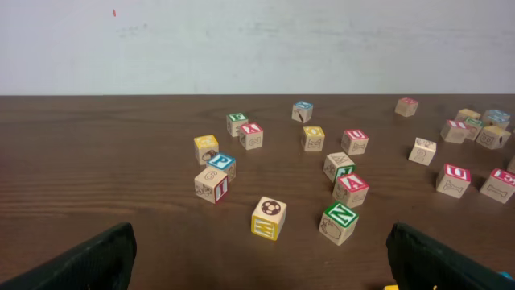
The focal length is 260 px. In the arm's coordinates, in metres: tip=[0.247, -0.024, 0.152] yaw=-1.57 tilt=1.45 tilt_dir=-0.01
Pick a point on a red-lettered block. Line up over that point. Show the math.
Red-lettered block: pixel (497, 188)
Spot straight below the gripper: below the picture
Error right in the picture ~ 0.329 m
Error up in the picture ~ 0.199 m
Picture right, in the arm's axes = (cos(yaw), sin(yaw)) = (cos(-1.57), sin(-1.57)) = (0.001, -1.000)
Picture up, in the arm's axes = (-sin(yaw), cos(yaw)) = (1.000, 0.001)
Move = error right * picture right + error up * picture up = 0.329 * (0.001, -1.000) + 0.199 * (1.000, 0.001) = (0.199, -0.329) m
Goal = tip + move = (0.247, -0.024) + (0.199, -0.329) = (0.446, -0.353) m
Distance to move = sqrt(0.199**2 + (-0.329)**2) = 0.385 m
Lined up before moving (within 0.02 m)? 0.385 >= 0.02, so no
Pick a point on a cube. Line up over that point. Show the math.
Cube: pixel (269, 214)
Spot straight below the gripper: below the picture
Error right in the picture ~ 0.019 m
Error up in the picture ~ 0.131 m
Picture right, in the arm's axes = (cos(yaw), sin(yaw)) = (cos(-1.57), sin(-1.57)) = (0.001, -1.000)
Picture up, in the arm's axes = (-sin(yaw), cos(yaw)) = (1.000, 0.001)
Move = error right * picture right + error up * picture up = 0.019 * (0.001, -1.000) + 0.131 * (1.000, 0.001) = (0.131, -0.019) m
Goal = tip + move = (0.247, -0.024) + (0.131, -0.019) = (0.378, -0.043) m
Distance to move = sqrt(0.131**2 + (-0.019)**2) = 0.132 m
Lined up before moving (within 0.02 m)? 0.132 >= 0.02, so no
